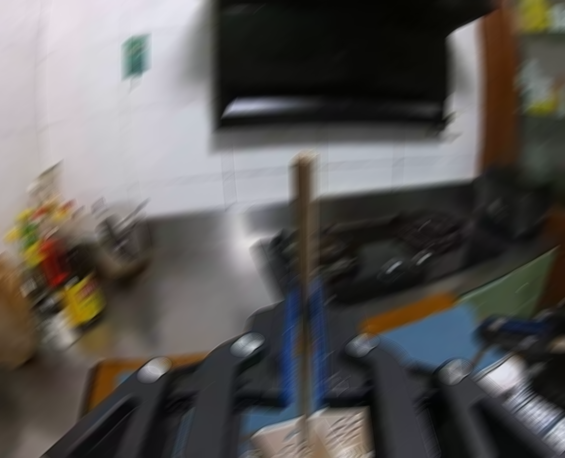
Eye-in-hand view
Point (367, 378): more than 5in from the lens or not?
No
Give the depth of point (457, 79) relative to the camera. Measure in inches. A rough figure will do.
Around 41in
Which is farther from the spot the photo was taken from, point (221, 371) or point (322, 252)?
Point (322, 252)
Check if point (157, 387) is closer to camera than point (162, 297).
Yes
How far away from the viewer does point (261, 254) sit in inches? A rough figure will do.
Around 37in
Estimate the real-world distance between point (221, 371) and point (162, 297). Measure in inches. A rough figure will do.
Around 29in
